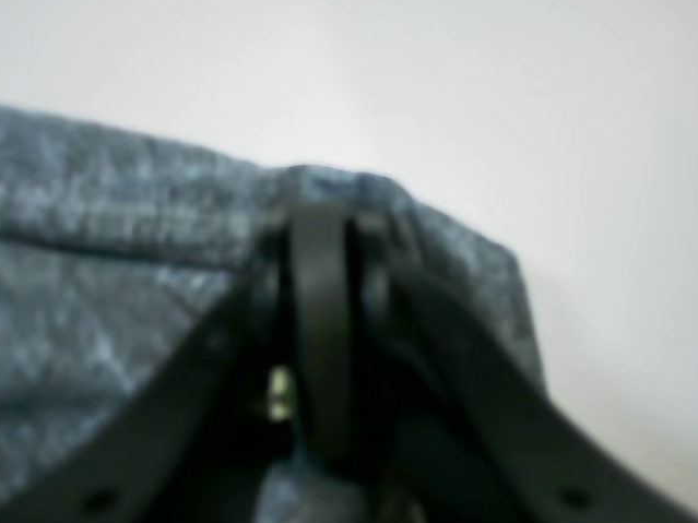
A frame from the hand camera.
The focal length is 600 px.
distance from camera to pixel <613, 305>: 12.9cm.
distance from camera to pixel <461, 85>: 13.9cm.
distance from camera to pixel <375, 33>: 14.0cm.
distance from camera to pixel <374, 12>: 14.1cm.
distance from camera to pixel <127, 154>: 11.6cm.
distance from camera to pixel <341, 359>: 9.3cm.
